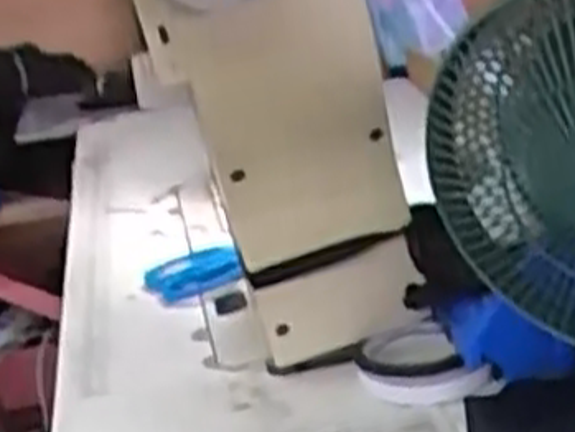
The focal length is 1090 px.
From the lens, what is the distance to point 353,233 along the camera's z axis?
78.1 cm

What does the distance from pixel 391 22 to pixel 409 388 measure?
2.107 ft

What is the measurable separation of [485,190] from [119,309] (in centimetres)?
46.6

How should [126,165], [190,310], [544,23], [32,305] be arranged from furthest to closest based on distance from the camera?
1. [32,305]
2. [126,165]
3. [190,310]
4. [544,23]

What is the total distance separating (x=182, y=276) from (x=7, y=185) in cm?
107.4

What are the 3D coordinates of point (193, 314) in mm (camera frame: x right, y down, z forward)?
(-84, 88, 1001)

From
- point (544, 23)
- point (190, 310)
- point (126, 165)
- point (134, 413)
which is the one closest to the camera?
point (544, 23)

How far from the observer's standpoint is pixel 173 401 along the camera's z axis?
33.81 inches

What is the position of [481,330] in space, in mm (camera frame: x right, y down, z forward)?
(132, 78, 736)

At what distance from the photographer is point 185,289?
3.402 ft

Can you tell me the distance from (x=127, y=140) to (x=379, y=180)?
785 millimetres

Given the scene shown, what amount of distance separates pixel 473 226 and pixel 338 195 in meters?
0.123

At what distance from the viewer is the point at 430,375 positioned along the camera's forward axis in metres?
0.797

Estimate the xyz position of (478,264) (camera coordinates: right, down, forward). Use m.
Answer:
(0.122, 0.031, 0.694)

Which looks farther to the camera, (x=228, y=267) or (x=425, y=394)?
(x=228, y=267)

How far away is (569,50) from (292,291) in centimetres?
35.8

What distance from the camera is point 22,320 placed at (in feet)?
6.568

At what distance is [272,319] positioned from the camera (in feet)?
2.749

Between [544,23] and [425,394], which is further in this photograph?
[425,394]

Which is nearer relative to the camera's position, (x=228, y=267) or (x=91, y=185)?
(x=228, y=267)

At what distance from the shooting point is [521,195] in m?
0.643

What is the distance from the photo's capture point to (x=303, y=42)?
671 millimetres

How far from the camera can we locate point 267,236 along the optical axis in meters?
0.792
